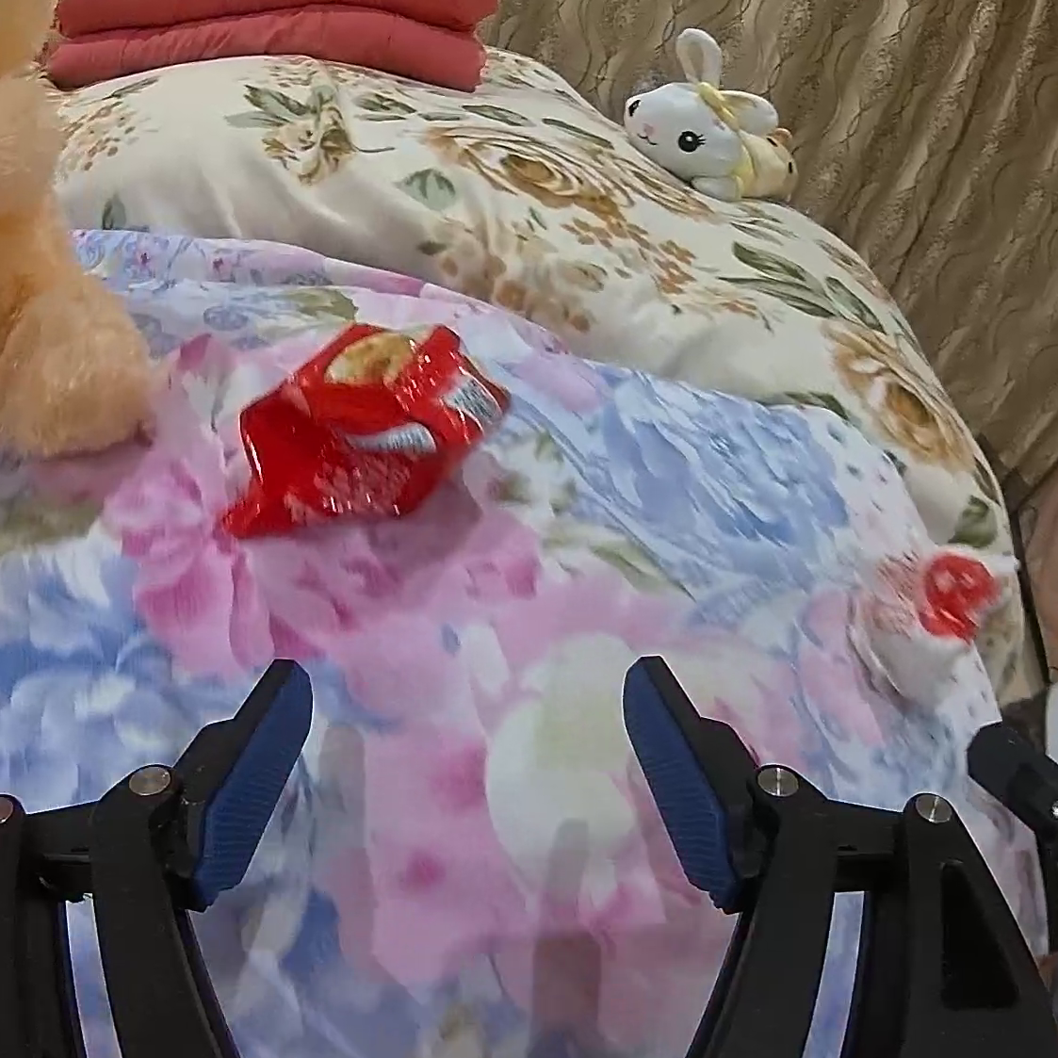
Would a left-to-right scan of this photo reach the crumpled red snack wrapper before the white bunny toy?
1. yes 2. no
-> 1.
Hit the white bunny toy from its left side, as seen in the image: would it move toward the picture's middle?
1. no 2. yes
-> 1.
If both were the same real size, which would look bigger in the photo: the crumpled red snack wrapper or the white bunny toy?
1. the crumpled red snack wrapper 2. the white bunny toy
-> 1.
To protect a centred gripper from the crumpled red snack wrapper, on which side should a bumper pad go, right or left?
1. right 2. left
-> 2.
